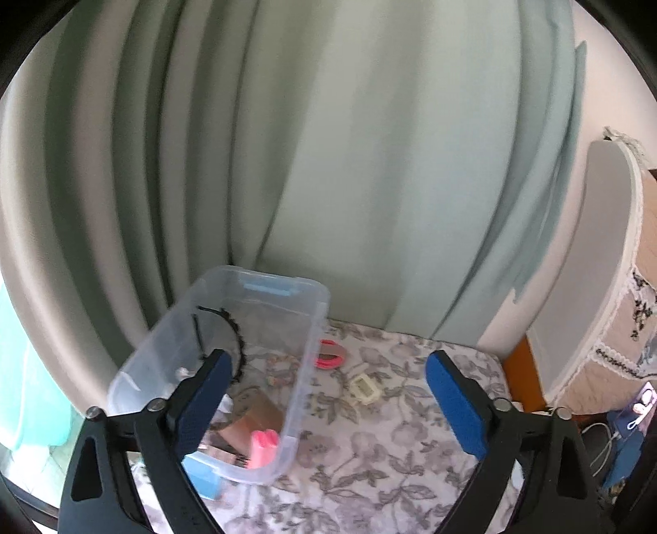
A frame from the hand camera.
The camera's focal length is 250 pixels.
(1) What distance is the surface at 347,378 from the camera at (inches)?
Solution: 17.5 in.
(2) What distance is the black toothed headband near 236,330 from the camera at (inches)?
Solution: 17.6 in.
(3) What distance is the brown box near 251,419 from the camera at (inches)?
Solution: 10.0 in.
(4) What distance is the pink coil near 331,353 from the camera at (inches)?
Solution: 18.1 in.
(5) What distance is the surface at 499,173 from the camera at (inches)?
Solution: 11.4 in.
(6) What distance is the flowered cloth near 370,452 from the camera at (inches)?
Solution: 12.7 in.
